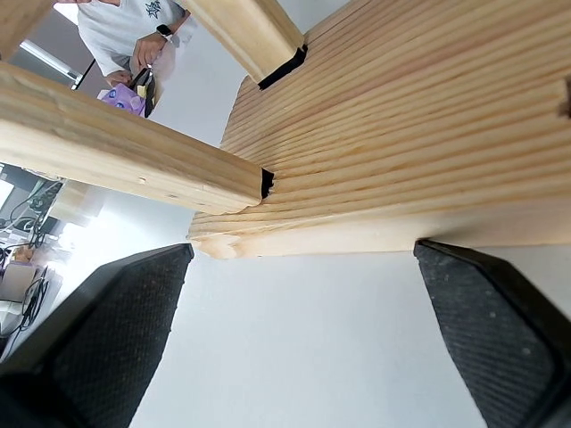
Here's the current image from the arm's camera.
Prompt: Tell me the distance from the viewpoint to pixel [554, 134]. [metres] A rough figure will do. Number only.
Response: 0.07

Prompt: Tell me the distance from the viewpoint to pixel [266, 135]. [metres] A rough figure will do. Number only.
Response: 0.17

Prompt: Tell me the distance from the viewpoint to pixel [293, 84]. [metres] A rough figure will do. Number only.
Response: 0.18

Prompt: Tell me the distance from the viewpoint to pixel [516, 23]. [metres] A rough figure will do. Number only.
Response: 0.09

